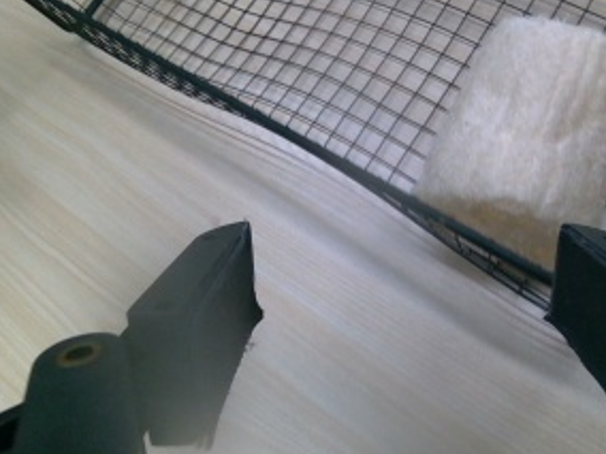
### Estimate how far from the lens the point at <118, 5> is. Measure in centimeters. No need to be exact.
33 centimeters

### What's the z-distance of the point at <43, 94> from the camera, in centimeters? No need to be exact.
34 centimeters

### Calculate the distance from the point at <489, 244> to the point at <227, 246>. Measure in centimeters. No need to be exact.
7 centimeters

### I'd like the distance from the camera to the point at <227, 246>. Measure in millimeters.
91 millimeters

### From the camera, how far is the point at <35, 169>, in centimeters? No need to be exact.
32 centimeters

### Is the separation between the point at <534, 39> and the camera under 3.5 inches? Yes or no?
no

